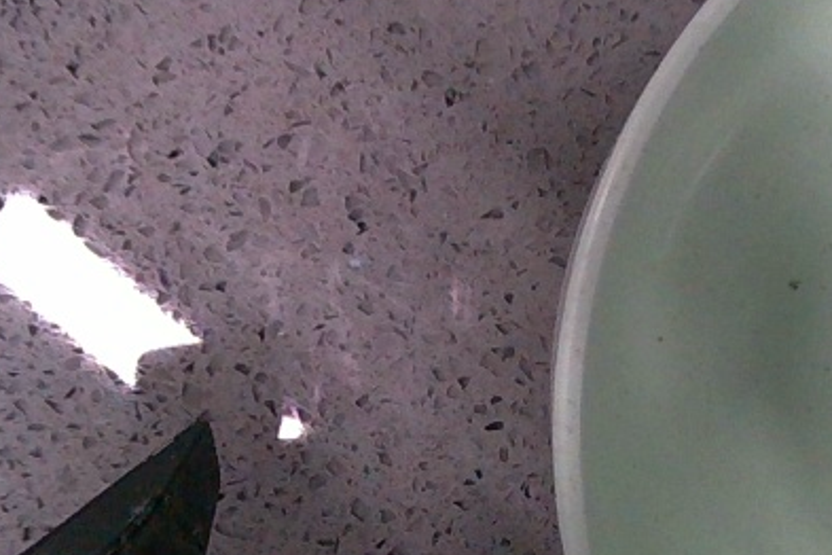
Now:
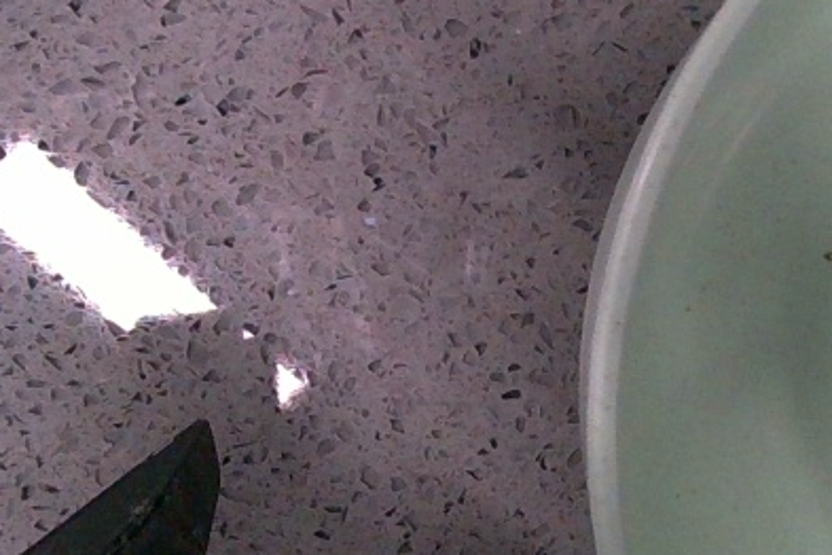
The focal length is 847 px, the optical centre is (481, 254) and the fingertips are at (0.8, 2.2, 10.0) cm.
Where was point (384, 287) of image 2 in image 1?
[369, 325]
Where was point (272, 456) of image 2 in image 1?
[264, 492]
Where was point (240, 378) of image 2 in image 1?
[233, 416]
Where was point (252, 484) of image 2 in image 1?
[246, 519]
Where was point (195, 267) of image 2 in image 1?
[189, 312]
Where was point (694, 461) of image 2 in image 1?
[671, 486]
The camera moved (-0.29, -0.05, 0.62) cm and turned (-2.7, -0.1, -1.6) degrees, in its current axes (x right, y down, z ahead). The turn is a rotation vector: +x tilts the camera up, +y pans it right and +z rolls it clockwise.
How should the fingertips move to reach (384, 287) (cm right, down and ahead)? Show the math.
Same point in image 1: (369, 325)
Lens distortion: small
Corrected for the turn = (369, 325) rotated by (2.7, 0.1, 1.6) degrees = (369, 282)
Disparity in x = 369 - 384 = -15 px
Pixels from centre = 369 - 481 = -112 px
Depth = (focal length * move right - pixels from centre * move ahead) / disparity = (847 * (-0.29) - (-112) * 0.62) / (-15) = (-245.63 - (-69.44)) / (-15) = -176.19 / (-15) = 11.7 cm
Right of the camera = (x - centre x) * depth / focal length = (384 - 481) * 11.7 / 847 = -1.3 cm
Down from the camera = (y - centre y) * depth / focal length = (287 - 254) * 11.7 / 847 = 0.5 cm
From the fingertips = (right, down, depth) - fingertips = (-1.3, 0.5, 11.7) - (0.8, 2.2, 10.0) = (-2.1, -1.7, 1.7) cm
Between the fingers? no
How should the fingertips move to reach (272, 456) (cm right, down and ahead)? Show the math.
Same point in image 1: (264, 492)
Lens distortion: small
Corrected for the turn = (264, 492) rotated by (2.7, 0.1, 1.6) degrees = (262, 443)
Disparity in y = 443 - 456 = -13 px
Pixels from centre = 443 - 254 = 189 px
Depth = (focal length * move down - pixels from centre * move ahead) / disparity = (847 * (-0.05) - 189 * 0.62) / (-13) = (-42.35 - 117.18) / (-13) = -159.53 / (-13) = 12.3 cm
Right of the camera = (x - centre x) * depth / focal length = (272 - 481) * 12.3 / 847 = -3.0 cm
Down from the camera = (y - centre y) * depth / focal length = (456 - 254) * 12.3 / 847 = 2.9 cm
From the fingertips = (right, down, depth) - fingertips = (-3.0, 2.9, 12.3) - (0.8, 2.2, 10.0) = (-3.8, 0.7, 2.3) cm
Between the fingers? no
